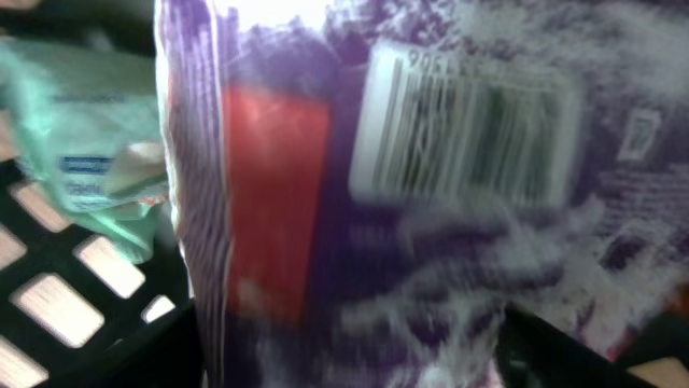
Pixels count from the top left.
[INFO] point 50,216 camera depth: 12.8 cm
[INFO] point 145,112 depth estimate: 11.4 cm
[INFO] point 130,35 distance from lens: 11.9 cm
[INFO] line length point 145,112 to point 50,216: 5.8 cm
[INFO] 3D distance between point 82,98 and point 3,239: 5.5 cm
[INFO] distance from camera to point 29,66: 10.8 cm
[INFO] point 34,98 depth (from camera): 10.7 cm
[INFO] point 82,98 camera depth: 11.0 cm
